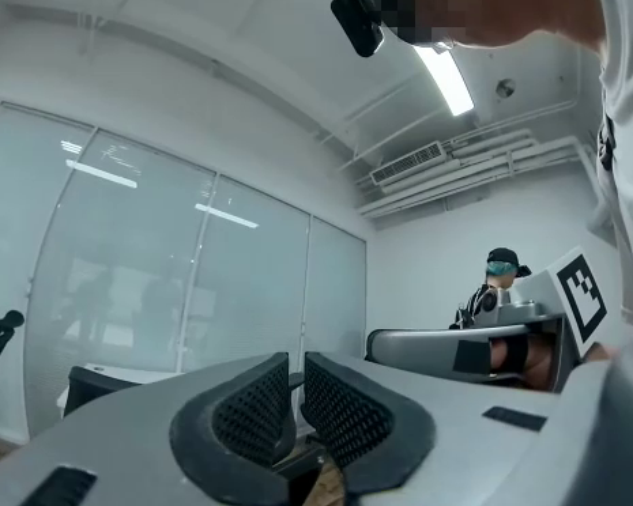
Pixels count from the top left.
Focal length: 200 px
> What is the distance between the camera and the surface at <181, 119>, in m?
1.37
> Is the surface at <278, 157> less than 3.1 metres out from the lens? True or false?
True
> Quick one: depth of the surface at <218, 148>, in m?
1.60
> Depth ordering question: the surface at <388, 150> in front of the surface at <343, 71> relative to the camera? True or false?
False
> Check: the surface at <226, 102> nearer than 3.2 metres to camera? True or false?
True
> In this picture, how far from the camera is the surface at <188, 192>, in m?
1.38
